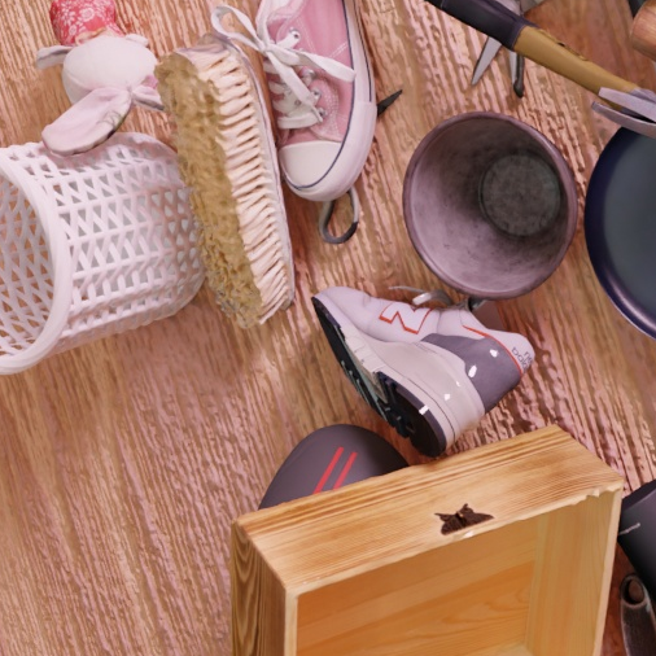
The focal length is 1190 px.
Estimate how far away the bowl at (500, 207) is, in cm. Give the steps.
Edge pixels: (489, 112), (489, 300)
True span across the line of sight ≈ 14.7 cm
Apparent span = 300 - 112 = 188 px
Distance from the camera = focal length · true span / apparent span = 1190 · 14.7 / 188 = 93.0 cm
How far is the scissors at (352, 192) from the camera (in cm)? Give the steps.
Edge pixels: (381, 98), (332, 244)
True span across the line of sight ≈ 13.2 cm
Apparent span = √((381 - 332)² + (244 - 98)²) = 154 px
Distance from the camera = focal length · true span / apparent span = 1190 · 13.2 / 154 = 102.0 cm
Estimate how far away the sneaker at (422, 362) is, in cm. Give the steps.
Edge pixels: (329, 287), (470, 427)
True span across the line of sight ≈ 16.1 cm
Apparent span = √((470 - 329)² + (427 - 287)²) = 199 px
Distance from the camera = focal length · true span / apparent span = 1190 · 16.1 / 199 = 96.3 cm
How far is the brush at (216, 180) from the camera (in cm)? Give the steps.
Edge pixels: (197, 43), (268, 318)
True span across the line of sight ≈ 23.7 cm
Apparent span = √((268 - 197)² + (318 - 43)²) = 284 px
Distance from the camera = focal length · true span / apparent span = 1190 · 23.7 / 284 = 99.3 cm
